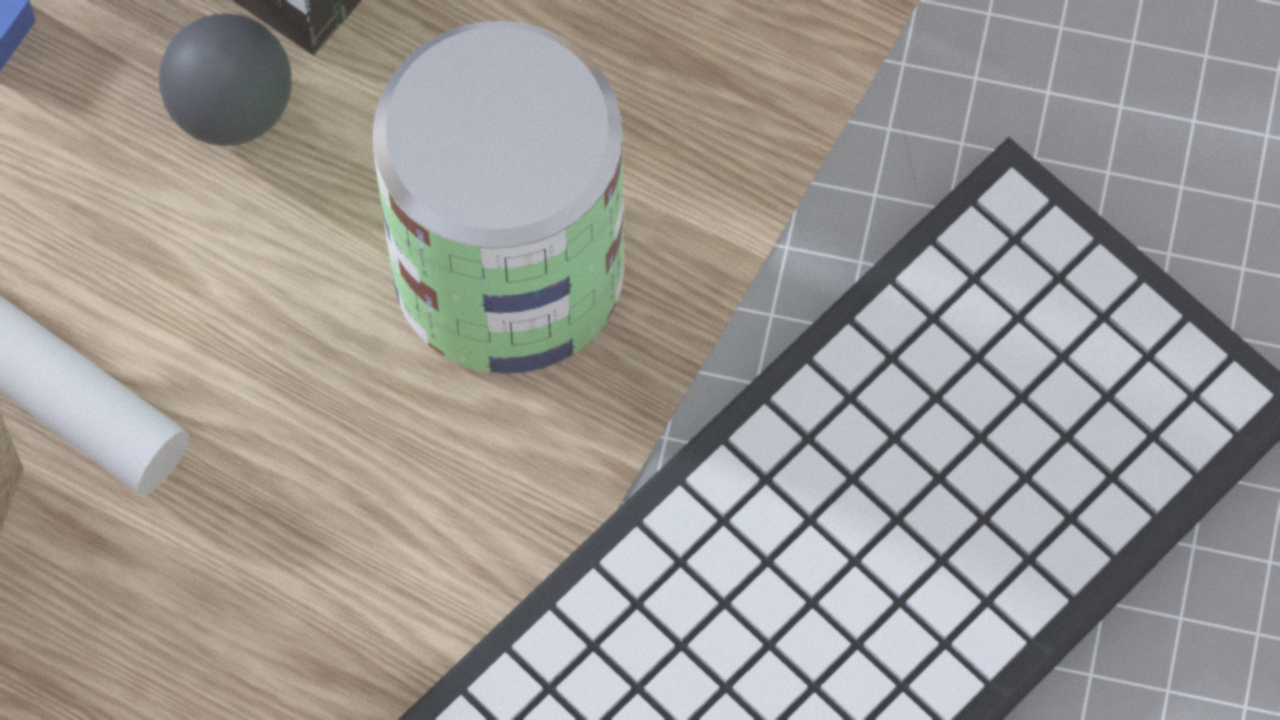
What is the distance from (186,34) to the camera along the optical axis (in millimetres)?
1268

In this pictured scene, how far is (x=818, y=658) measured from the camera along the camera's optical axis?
1.213 meters

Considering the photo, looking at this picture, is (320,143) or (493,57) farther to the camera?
(320,143)

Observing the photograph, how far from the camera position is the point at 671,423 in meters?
1.260

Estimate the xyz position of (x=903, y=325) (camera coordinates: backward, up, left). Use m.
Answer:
(-1.253, 0.011, -0.083)

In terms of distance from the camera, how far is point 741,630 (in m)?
1.216

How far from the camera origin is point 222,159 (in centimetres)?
129.4

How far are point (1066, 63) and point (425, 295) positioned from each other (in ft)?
0.773

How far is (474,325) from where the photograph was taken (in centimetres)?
122.6

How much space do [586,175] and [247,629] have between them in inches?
7.30

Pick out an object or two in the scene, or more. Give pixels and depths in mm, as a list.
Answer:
- can (502,195): 1168 mm

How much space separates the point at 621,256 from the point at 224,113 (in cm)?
13.5

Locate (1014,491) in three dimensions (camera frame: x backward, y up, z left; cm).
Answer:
(-123.6, -4.1, -11.6)

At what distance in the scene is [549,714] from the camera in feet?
3.959

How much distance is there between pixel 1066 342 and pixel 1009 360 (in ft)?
0.063

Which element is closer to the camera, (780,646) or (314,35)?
(780,646)

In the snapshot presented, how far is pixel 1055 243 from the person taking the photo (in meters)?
1.264
